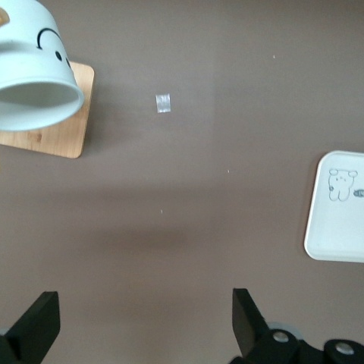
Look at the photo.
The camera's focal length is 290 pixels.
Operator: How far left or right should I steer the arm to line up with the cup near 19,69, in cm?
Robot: Left: 10.3 cm
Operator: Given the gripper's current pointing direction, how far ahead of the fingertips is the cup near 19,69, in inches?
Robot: 2.9 in
